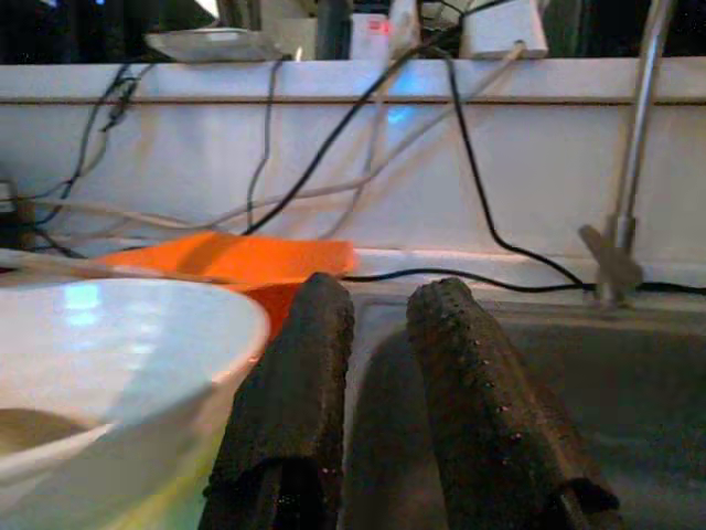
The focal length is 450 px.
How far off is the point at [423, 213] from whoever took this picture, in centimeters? Around 49.6 cm
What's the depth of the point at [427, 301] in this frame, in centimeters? Around 9.4 cm
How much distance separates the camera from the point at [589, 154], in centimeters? Around 45.8 cm
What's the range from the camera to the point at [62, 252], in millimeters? Around 523 mm
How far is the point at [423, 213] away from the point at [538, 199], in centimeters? Around 12.4 cm
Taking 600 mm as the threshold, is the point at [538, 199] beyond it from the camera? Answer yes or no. No
